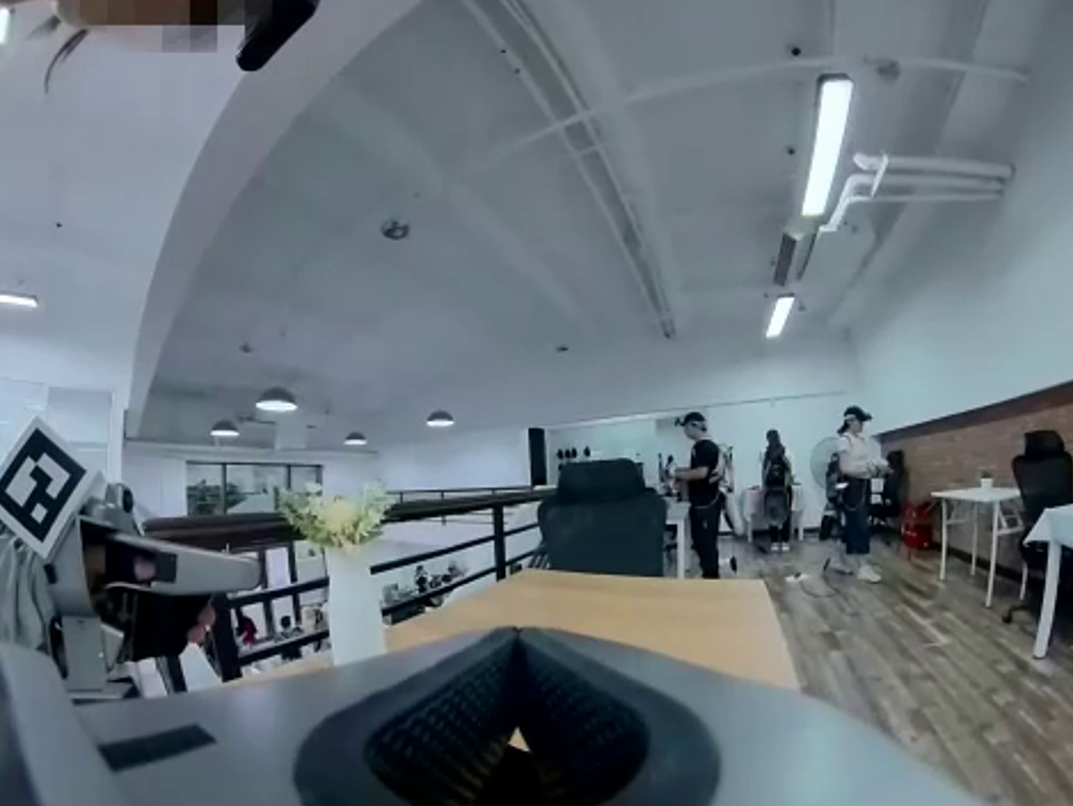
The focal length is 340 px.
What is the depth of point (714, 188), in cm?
224.7
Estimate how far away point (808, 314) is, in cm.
379.3
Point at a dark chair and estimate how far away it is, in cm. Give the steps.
Position in the image: (602, 523)
Edge pixels: (538, 517), (664, 517)
Apparent size = 664 - 538 = 126 px
Real size ≈ 48.9 cm
Depth = focal length · real size / apparent size = 340 · 48.9 / 126 = 132.0 cm
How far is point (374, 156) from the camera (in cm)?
197.1
